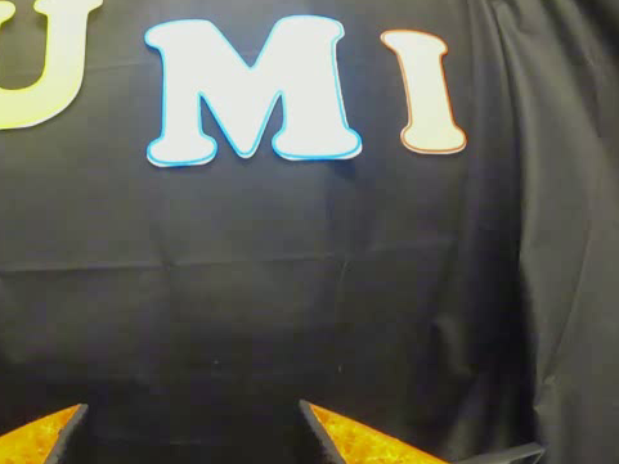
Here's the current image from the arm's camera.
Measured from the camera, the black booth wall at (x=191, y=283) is 680 millimetres away.
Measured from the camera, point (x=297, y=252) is 726 millimetres away.
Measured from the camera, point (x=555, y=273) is 705 millimetres away.
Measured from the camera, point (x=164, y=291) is 669 millimetres away.
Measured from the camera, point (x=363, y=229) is 761 millimetres away.
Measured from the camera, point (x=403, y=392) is 843 millimetres away.
